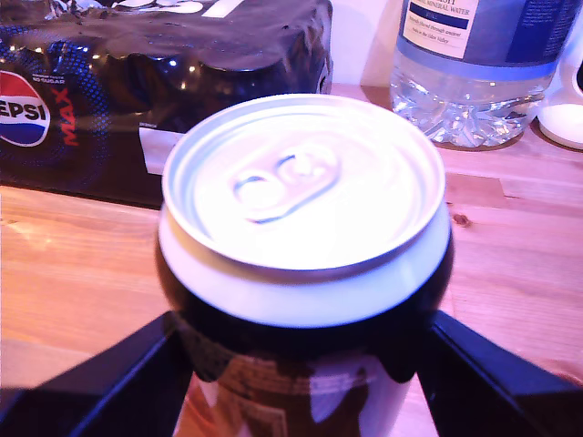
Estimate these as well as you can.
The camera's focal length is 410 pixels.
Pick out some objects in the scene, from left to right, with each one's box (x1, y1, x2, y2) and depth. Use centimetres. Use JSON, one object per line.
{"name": "black Pepsi Max multipack", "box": [0, 0, 332, 208], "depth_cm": 27.9}
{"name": "clear plastic water bottle", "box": [391, 0, 581, 147], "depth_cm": 35.8}
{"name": "white object", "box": [537, 13, 583, 149], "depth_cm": 41.0}

